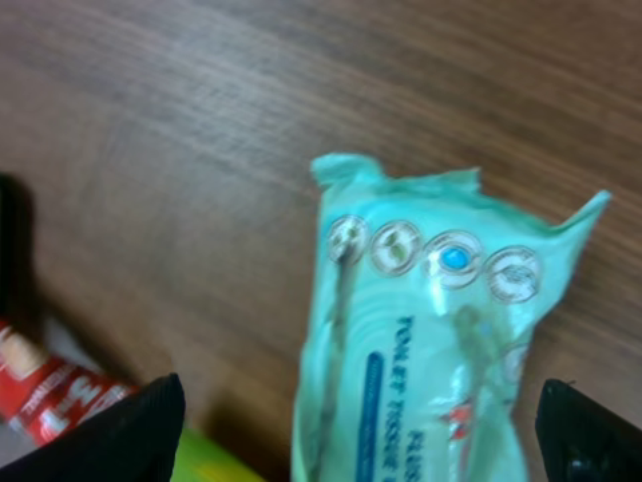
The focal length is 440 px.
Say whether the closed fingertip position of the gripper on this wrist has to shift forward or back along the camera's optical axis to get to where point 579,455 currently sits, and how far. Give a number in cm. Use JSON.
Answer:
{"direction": "back", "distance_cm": 2.2}

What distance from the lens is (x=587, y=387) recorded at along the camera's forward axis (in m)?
0.13

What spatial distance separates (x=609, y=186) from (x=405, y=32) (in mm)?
81

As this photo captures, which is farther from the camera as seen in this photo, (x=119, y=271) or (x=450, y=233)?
(x=119, y=271)

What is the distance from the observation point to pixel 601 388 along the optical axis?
0.421 feet

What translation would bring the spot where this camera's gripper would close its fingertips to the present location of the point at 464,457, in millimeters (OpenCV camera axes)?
(28, 20, 11)

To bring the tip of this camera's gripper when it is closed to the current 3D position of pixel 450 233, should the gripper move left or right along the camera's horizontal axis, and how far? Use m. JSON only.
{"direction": "right", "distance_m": 0.027}

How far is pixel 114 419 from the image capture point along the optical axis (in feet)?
0.25

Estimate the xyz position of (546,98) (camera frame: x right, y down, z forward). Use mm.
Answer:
(71, -45, 130)

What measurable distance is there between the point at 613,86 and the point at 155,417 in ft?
0.50

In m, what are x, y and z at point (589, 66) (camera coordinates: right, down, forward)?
(0.083, -0.054, 0.127)

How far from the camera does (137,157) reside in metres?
0.17

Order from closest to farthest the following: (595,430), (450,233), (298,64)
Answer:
(595,430) < (450,233) < (298,64)

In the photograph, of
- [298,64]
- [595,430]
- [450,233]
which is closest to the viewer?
[595,430]

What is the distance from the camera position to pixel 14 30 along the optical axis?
0.18m

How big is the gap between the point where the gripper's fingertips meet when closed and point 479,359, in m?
0.04

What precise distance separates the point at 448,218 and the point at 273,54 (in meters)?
0.09

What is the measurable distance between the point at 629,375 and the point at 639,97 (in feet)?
0.28

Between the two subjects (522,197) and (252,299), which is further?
(252,299)

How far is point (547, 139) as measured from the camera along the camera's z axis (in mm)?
130

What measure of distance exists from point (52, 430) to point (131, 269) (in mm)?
56

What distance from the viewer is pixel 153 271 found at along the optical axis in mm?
165

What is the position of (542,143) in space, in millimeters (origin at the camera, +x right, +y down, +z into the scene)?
(70, -31, 131)

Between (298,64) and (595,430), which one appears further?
(298,64)

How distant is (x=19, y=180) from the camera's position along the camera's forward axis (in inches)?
7.00

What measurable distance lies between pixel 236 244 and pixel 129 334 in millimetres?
54

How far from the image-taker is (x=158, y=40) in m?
0.16
